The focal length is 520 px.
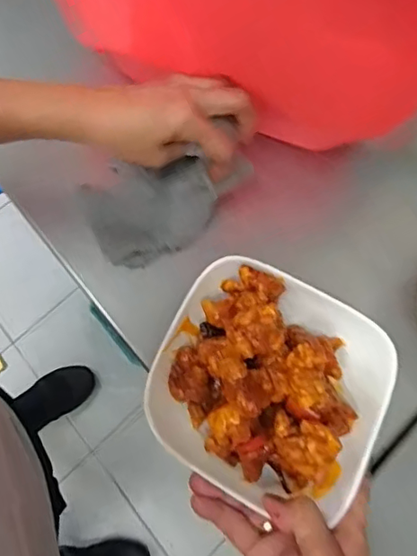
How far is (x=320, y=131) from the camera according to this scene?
43.4 cm

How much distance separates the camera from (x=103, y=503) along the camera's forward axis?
4.147 feet

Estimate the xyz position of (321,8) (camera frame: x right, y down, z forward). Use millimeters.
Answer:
(73, -174, 320)

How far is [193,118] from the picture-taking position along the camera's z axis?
0.352m

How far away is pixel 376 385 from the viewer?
414 mm

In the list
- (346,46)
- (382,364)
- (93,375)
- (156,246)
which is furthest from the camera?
(93,375)

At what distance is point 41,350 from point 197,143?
1.052 metres

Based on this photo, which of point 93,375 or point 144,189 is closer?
point 144,189

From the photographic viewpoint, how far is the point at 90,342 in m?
1.302

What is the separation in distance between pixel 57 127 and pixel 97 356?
39.78 inches

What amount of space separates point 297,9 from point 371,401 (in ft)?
0.894

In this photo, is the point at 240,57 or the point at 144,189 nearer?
the point at 240,57

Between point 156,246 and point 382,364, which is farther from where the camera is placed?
point 156,246

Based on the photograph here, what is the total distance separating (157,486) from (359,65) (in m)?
1.115

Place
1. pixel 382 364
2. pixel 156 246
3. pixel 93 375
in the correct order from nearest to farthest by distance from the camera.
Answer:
pixel 382 364
pixel 156 246
pixel 93 375

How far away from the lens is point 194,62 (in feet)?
1.240

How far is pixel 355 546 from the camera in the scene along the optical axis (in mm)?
380

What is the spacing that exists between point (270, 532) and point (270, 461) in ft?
0.135

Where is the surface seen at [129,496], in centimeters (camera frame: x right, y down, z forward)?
(-18.8, 45.7, 127.1)

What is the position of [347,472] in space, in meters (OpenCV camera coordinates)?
(0.085, 0.119, 0.407)

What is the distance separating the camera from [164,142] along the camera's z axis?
36.2cm

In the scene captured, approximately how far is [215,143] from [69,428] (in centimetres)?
106.3

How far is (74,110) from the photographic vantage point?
34.1cm
